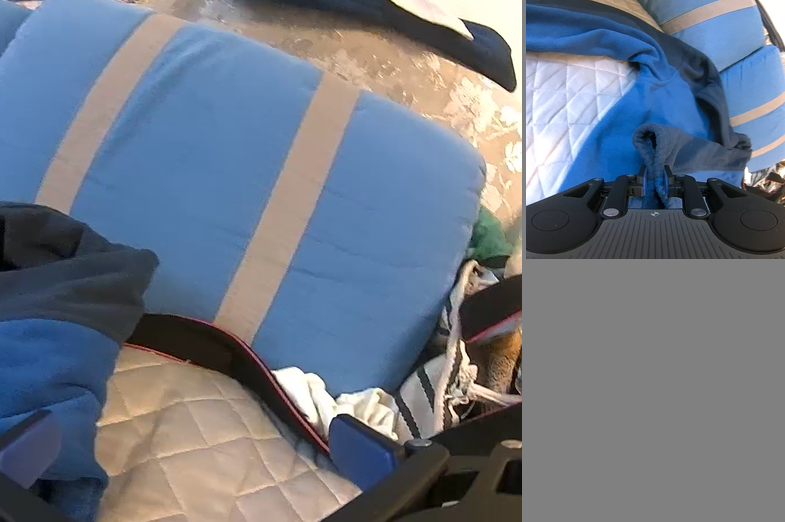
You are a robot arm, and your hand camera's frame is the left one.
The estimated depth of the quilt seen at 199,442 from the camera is 11.8 inches.
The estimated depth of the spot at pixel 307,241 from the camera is 15.6 inches.
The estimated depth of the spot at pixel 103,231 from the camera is 15.4 inches.
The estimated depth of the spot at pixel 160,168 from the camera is 15.5 inches.
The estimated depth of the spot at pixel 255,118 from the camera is 15.8 inches.
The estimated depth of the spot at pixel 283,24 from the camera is 19.7 inches.
